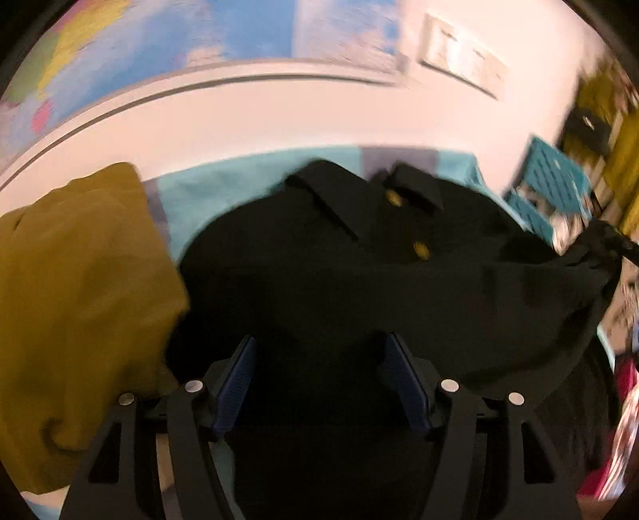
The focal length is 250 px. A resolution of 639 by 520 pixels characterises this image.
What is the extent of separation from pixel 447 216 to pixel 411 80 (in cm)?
20.6

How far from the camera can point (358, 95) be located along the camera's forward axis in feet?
0.812

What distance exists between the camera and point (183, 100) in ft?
0.562

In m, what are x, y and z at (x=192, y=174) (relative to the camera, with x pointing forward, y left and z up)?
(0.228, 0.141, 0.108)

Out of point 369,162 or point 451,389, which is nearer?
point 451,389

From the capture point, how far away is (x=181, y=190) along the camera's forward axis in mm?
228

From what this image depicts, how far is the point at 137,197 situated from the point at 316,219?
0.166m

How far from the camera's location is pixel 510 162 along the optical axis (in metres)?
0.494

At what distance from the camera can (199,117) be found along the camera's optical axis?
198mm

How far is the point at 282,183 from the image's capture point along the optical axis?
0.272 m

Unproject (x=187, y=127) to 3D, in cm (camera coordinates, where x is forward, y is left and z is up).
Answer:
(19.9, 14.1, 15.4)

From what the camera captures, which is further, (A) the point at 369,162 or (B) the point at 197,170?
(A) the point at 369,162

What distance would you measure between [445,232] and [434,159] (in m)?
0.215

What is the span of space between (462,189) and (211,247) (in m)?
0.318

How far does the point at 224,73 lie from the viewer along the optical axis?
170 mm

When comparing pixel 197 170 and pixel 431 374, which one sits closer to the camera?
pixel 431 374

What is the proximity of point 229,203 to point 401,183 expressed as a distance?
0.193 meters

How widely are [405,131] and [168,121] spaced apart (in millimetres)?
319

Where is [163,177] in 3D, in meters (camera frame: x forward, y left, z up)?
(0.214, 0.171, 0.104)

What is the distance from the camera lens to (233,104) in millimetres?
206

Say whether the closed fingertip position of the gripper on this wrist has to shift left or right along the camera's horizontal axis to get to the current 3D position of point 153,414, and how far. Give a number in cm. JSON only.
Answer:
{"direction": "left", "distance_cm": 5.7}

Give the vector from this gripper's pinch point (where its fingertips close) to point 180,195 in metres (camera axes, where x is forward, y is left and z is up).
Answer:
(0.098, 0.153, 0.120)

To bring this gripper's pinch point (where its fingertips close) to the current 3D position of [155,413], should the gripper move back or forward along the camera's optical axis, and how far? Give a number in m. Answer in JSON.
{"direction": "back", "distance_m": 0.071}

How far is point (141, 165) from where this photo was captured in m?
0.196

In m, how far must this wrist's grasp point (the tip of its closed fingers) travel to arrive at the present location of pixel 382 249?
0.110

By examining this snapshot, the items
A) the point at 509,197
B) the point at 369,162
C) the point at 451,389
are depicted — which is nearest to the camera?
the point at 451,389

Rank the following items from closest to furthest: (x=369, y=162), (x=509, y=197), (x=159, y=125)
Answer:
(x=159, y=125) → (x=369, y=162) → (x=509, y=197)
